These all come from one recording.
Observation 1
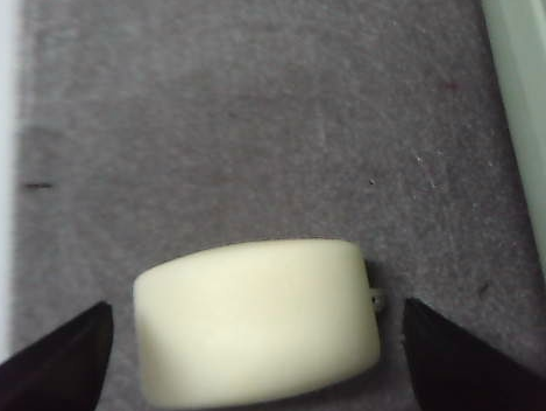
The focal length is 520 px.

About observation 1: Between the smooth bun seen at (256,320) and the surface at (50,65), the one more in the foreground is the smooth bun seen at (256,320).
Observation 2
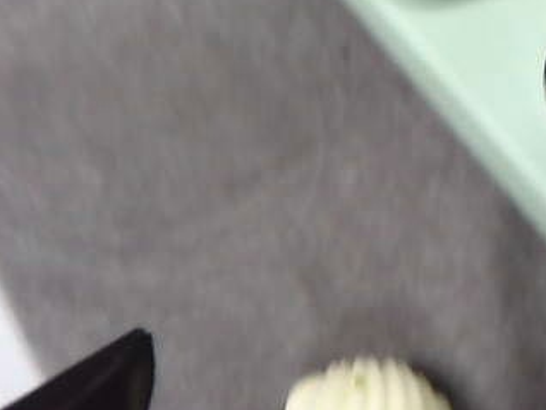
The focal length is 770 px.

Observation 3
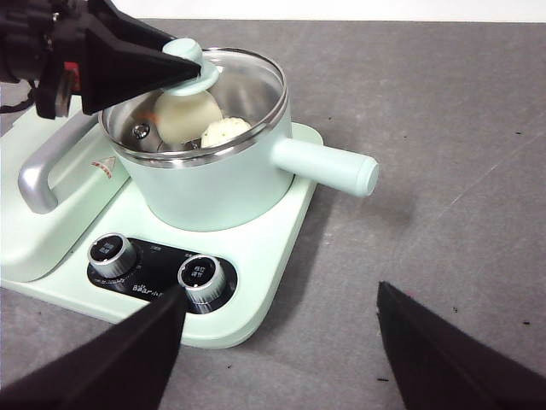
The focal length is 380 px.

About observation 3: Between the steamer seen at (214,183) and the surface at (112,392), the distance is 8.9 in.
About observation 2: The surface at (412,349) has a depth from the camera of 9.3 in.
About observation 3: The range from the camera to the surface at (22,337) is 13.9 in.
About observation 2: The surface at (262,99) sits 11.1 in from the camera.
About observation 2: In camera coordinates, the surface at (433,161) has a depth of 10.1 in.
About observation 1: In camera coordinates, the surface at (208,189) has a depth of 6.6 in.
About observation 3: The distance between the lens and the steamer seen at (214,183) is 11.7 in.
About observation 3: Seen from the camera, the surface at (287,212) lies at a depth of 13.5 in.
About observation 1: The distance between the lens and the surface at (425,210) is 6.6 in.
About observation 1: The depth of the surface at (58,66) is 7.0 in.
